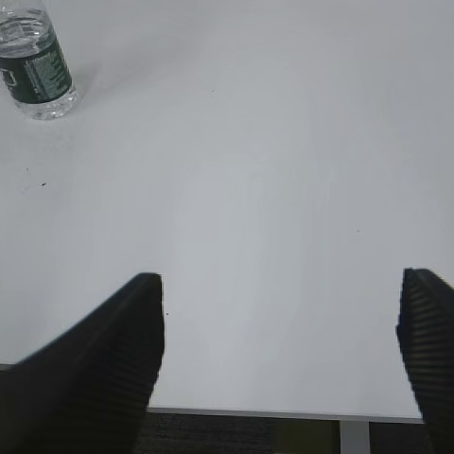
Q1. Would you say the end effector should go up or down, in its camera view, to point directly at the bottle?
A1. up

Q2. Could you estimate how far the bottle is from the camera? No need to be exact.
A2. 42cm

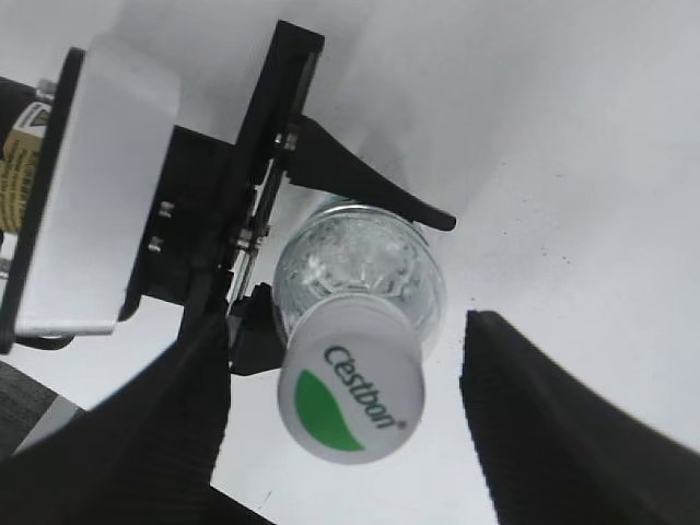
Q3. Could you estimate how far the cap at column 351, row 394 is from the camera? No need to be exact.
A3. 12cm

